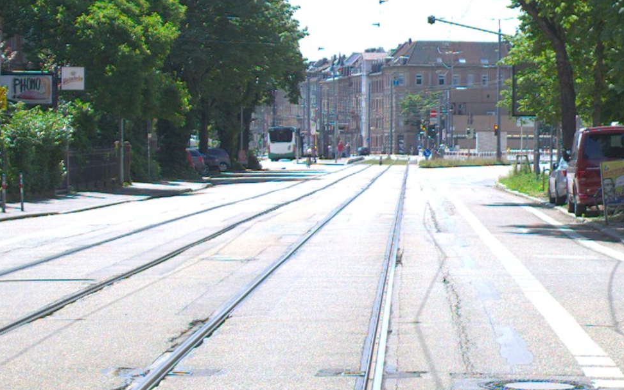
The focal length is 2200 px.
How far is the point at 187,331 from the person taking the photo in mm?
18091

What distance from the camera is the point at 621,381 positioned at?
1463cm

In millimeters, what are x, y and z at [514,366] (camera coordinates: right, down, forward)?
(1420, 1197, 15403)

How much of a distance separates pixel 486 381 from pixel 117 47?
63574mm

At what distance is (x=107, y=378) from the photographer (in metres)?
14.5

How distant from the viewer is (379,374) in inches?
590

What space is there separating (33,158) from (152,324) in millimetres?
45005

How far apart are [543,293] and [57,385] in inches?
368

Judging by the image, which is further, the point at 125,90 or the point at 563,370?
the point at 125,90

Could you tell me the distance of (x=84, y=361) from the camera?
15.6 meters

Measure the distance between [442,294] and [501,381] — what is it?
8061 millimetres

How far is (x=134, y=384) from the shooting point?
563 inches

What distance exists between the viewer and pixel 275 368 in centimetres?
1533

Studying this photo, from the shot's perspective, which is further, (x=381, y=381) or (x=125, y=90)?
(x=125, y=90)

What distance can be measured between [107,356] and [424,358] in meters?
2.29

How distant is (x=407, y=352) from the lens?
646 inches

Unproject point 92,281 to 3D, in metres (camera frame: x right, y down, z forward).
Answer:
(-2.40, 0.94, 24.19)

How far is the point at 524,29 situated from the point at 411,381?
55998 mm

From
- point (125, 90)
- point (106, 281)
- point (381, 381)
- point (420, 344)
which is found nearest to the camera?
point (381, 381)

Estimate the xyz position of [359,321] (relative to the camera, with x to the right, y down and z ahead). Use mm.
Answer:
(408, 1092, 19067)

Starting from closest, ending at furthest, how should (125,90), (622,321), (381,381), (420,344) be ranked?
1. (381,381)
2. (420,344)
3. (622,321)
4. (125,90)

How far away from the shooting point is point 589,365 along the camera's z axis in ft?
50.6

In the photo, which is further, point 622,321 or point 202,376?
point 622,321
